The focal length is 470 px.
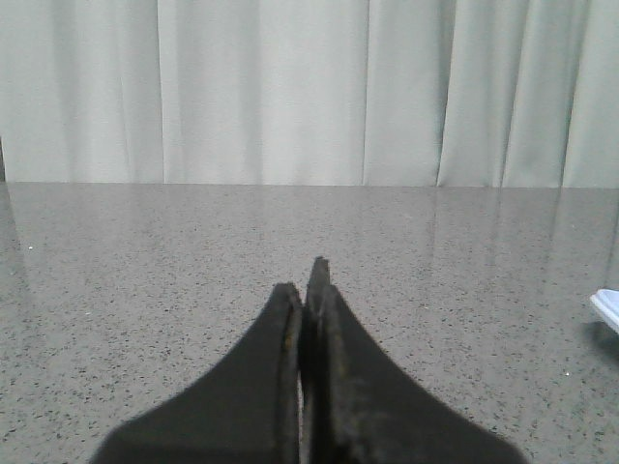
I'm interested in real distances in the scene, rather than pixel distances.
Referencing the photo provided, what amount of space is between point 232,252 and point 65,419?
0.241 meters

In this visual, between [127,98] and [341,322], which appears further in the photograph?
[127,98]

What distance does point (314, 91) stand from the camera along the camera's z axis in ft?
2.309

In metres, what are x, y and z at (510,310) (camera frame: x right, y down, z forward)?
(0.152, 0.076, 0.362)

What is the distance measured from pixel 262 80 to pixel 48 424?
1.811ft

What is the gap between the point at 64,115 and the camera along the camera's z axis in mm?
719

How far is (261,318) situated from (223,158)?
2.161ft

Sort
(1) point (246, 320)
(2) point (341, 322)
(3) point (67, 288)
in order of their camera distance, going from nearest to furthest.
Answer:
(2) point (341, 322) → (1) point (246, 320) → (3) point (67, 288)

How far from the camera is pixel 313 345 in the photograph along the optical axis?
0.109 metres

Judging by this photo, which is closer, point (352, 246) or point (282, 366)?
point (282, 366)

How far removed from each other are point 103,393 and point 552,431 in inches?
9.43

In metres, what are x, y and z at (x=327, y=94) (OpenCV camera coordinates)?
(0.025, -0.173, 0.705)

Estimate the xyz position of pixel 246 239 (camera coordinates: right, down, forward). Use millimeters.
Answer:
(-69, 31, 511)

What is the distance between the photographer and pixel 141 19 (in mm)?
676

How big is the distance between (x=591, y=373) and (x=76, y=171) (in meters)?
0.723

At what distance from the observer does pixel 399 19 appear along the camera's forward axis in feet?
2.205

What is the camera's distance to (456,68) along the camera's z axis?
0.683 m

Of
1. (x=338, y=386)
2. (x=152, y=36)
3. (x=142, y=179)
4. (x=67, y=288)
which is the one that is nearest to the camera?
(x=338, y=386)

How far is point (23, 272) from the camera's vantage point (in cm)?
42.9

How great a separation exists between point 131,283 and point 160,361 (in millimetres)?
127

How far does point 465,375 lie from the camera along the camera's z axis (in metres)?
0.285

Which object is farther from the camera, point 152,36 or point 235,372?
point 152,36

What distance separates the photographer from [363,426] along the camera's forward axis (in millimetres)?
63
